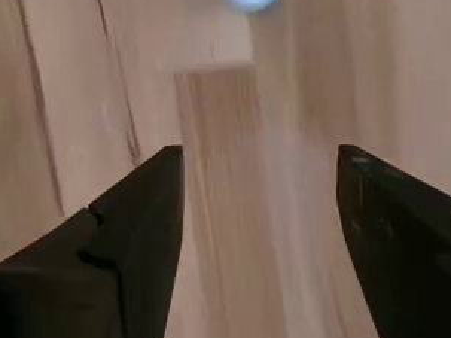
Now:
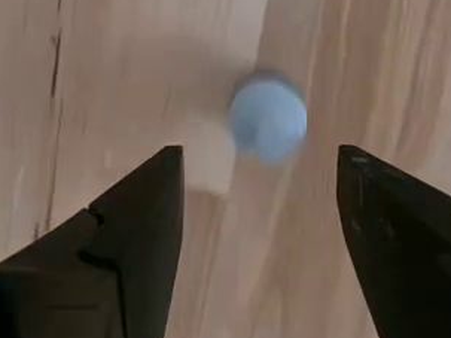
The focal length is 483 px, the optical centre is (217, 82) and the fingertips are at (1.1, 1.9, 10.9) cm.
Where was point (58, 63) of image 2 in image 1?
[103, 12]
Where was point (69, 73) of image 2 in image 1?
[113, 17]
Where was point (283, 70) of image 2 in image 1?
out of view
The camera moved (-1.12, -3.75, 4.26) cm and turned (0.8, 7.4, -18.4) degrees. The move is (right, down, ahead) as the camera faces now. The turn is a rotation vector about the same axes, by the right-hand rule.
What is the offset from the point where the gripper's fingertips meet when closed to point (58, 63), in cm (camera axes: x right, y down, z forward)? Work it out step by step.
In image 1: (103, 12)
Lens distortion: small
Without the rotation = (103, 12) rotated by (-0.8, -7.4, 18.4) degrees = (65, -27)
Disparity in y = -27 − 63 = -90 px
Pixels from centre = -27 − 82 = -109 px
Depth = (focal length × move down − pixels from centre × move ahead) / disparity = (483 × (-3.75) − (-109) × 4.26) / (-90) = (-1811.25 − (-464.34)) / (-90) = -1346.91 / (-90) = 15.0 cm
Right of the camera = (x − centre x) × depth / focal length = (58 − 217) × 15.0 / 483 = -4.9 cm
Down from the camera = (y − centre y) × depth / focal length = (63 − 82) × 15.0 / 483 = -0.6 cm
From the fingertips = (right, down, depth) − fingertips = (-4.9, -0.6, 15.0) − (1.1, 1.9, 10.9) = (-6.0, -2.5, 4.1) cm
Would the fingertips close on that exact spot? no
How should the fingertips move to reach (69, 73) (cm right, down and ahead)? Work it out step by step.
In image 1: (113, 17)
Lens distortion: small
Without the rotation = (113, 17) rotated by (-0.8, -7.4, 18.4) degrees = (73, -19)
Disparity in y = -19 − 73 = -92 px
Pixels from centre = -19 − 82 = -101 px
Depth = (focal length × move down − pixels from centre × move ahead) / disparity = (483 × (-3.75) − (-101) × 4.26) / (-92) = (-1811.25 − (-430.26)) / (-92) = -1380.99 / (-92) = 15.0 cm
Right of the camera = (x − centre x) × depth / focal length = (69 − 217) × 15.0 / 483 = -4.6 cm
Down from the camera = (y − centre y) × depth / focal length = (73 − 82) × 15.0 / 483 = -0.3 cm
From the fingertips = (right, down, depth) − fingertips = (-4.6, -0.3, 15.0) − (1.1, 1.9, 10.9) = (-5.7, -2.2, 4.1) cm
Would the fingertips close on that exact spot? no
